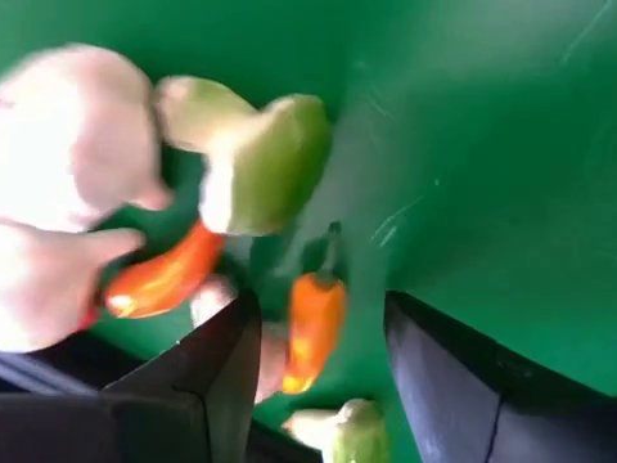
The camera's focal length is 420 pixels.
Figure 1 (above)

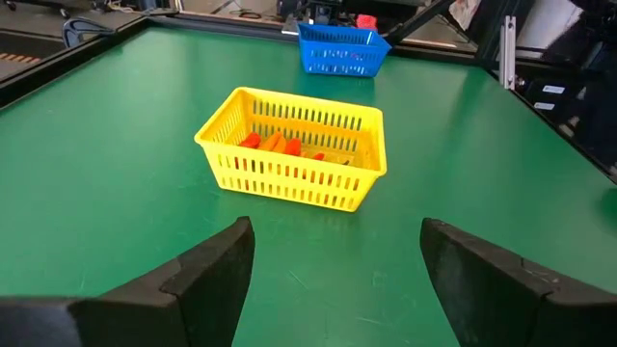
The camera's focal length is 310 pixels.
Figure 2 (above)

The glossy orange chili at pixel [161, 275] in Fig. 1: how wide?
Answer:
0.013 metres
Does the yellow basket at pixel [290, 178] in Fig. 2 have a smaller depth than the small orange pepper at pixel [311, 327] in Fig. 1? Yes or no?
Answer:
No
